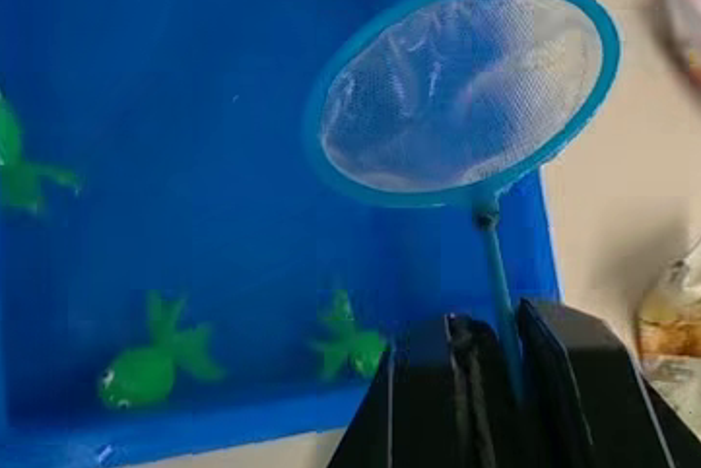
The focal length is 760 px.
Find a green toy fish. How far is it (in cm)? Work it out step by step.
Pixel: (140, 377)
Edge pixels: (110, 365), (210, 327)
Size in the image = √((210 − 110)² + (365 − 327)²) = 107 px
Real size ≈ 3.3 cm
Distance from the camera = focal length × real size ÷ size in the image = 760 × 3.3 ÷ 107 = 23.4 cm
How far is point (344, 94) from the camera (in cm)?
18.4
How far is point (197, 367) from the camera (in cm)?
24.3
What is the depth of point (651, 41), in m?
0.521
